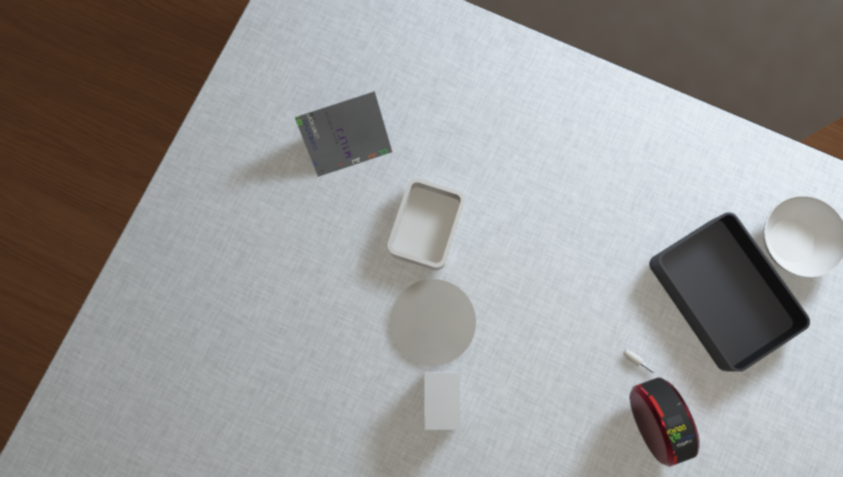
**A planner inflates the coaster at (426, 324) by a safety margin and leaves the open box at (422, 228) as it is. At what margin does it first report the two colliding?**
1.0 cm

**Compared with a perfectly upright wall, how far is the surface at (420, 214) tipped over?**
90 degrees

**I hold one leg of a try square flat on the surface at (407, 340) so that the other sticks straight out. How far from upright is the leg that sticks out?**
0 degrees

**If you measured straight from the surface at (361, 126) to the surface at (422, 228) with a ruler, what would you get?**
13.3 cm

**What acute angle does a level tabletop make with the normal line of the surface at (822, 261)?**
36 degrees

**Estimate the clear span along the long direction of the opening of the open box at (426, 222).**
8.1 cm

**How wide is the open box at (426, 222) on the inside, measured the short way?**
5.8 cm

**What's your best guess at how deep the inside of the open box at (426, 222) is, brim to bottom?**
2.2 cm

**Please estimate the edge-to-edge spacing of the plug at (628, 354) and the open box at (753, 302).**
6.2 cm

